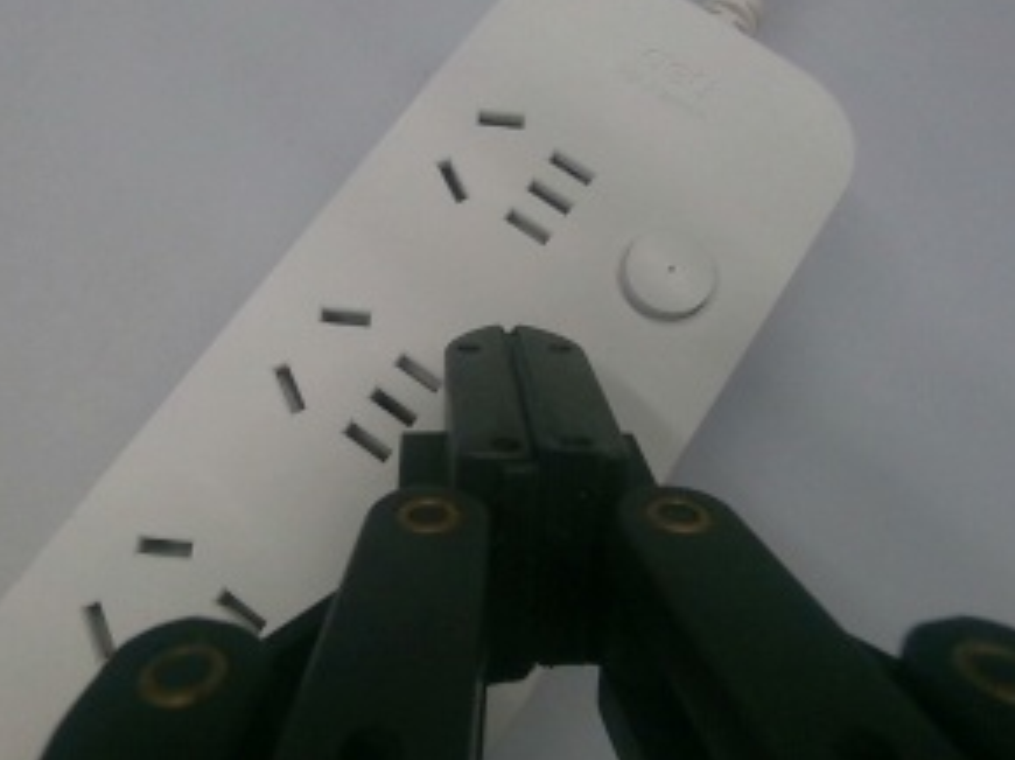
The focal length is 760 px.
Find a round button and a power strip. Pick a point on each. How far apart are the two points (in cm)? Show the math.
Round button: at (666, 278), depth ~ 11.7 cm
Power strip: at (600, 183), depth ~ 12.3 cm
Difference in the image plane ~ 1.8 cm
Depth difference = 12.3 - 11.7 = 0.6 cm
Straight-line distance = sqrt(difference in the image plane**2 + depth difference**2) = sqrt(1.8**2 + 0.6**2) = 1.9 cm
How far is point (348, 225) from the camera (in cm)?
12.1
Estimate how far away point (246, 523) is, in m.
0.109
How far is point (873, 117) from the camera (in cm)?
16.3
